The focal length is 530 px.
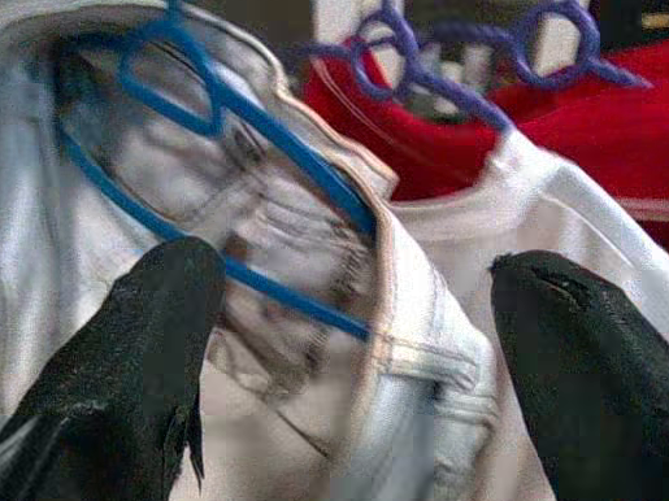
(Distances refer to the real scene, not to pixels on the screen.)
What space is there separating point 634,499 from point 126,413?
0.061 m

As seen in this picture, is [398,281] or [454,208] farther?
[454,208]

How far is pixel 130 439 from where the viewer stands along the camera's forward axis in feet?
0.206

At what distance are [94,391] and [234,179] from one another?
0.203 metres

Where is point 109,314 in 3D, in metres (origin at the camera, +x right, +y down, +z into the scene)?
(-0.031, 0.009, 0.073)

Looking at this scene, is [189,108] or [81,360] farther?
[189,108]

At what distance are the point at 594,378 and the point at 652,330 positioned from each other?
0.011m

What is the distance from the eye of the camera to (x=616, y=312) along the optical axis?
0.246ft

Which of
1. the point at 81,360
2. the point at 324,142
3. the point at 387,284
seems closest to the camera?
the point at 81,360

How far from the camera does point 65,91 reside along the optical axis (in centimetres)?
26.3

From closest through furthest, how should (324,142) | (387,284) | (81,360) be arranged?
1. (81,360)
2. (387,284)
3. (324,142)

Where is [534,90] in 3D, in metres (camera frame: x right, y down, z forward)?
(0.112, -0.090, 0.297)

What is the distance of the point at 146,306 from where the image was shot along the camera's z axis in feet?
0.245

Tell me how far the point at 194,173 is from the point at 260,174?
0.165 ft

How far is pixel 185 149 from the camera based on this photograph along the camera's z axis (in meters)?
0.267

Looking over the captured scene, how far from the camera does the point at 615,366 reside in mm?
68

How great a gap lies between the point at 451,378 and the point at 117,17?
20.4cm

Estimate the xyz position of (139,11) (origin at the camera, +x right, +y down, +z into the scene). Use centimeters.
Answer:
(-8.4, -10.3, 21.9)

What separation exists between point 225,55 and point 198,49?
0.013 meters

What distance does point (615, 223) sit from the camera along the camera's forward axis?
19.1 centimetres

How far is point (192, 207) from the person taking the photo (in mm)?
270

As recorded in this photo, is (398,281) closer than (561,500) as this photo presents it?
No

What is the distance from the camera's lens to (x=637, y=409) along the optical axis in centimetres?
6.4
